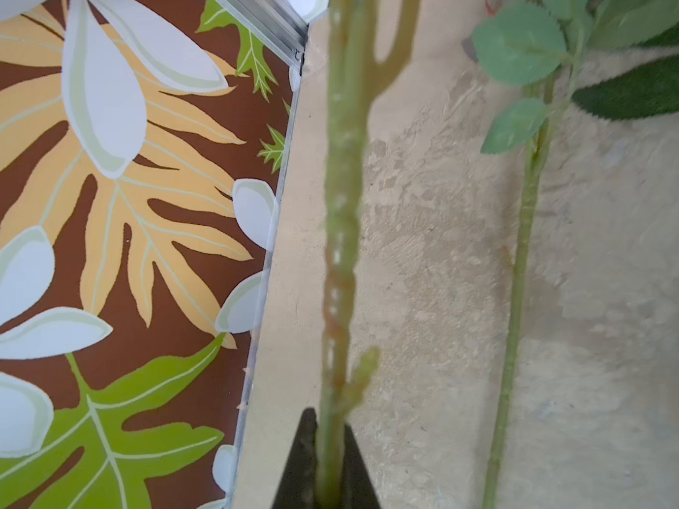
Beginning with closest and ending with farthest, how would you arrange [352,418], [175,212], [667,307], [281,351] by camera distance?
1. [667,307]
2. [352,418]
3. [281,351]
4. [175,212]

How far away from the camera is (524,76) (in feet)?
0.493

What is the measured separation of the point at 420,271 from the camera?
0.691 ft

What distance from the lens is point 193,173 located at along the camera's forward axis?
319mm

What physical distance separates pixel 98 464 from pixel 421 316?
269 mm

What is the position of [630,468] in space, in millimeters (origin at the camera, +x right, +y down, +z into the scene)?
(113, 78, 137)

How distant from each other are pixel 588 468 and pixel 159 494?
0.319 metres

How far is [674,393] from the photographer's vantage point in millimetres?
134

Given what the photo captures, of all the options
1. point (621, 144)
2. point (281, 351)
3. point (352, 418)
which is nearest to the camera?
point (621, 144)

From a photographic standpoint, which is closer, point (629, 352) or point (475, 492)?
point (629, 352)

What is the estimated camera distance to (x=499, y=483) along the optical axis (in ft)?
0.532

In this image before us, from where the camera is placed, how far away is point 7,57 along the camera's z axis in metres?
0.214

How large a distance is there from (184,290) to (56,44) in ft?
0.683

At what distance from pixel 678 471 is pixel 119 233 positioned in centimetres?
34.9

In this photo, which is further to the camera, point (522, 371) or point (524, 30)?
point (522, 371)

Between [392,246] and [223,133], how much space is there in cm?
23.3

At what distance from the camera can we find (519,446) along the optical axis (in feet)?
0.527

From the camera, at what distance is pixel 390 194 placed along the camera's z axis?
0.238m

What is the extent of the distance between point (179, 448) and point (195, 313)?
0.115 metres

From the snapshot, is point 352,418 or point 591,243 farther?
point 352,418

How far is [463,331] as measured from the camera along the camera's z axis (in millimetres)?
187

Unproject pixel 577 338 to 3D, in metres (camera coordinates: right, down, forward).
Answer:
(0.107, 0.035, 0.156)

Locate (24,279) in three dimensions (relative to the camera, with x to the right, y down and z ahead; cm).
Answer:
(-22.1, 1.6, 22.0)
